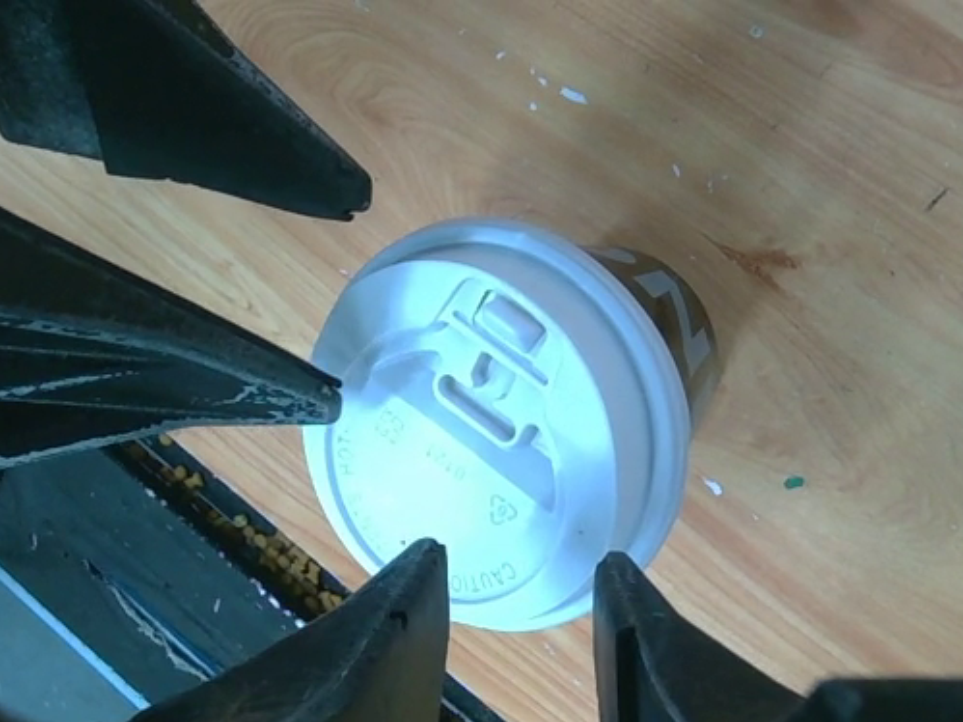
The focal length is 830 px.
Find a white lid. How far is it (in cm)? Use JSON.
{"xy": [495, 452], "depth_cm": 16.7}
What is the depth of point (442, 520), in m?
0.177
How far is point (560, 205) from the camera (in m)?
0.255
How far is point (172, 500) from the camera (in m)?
0.382
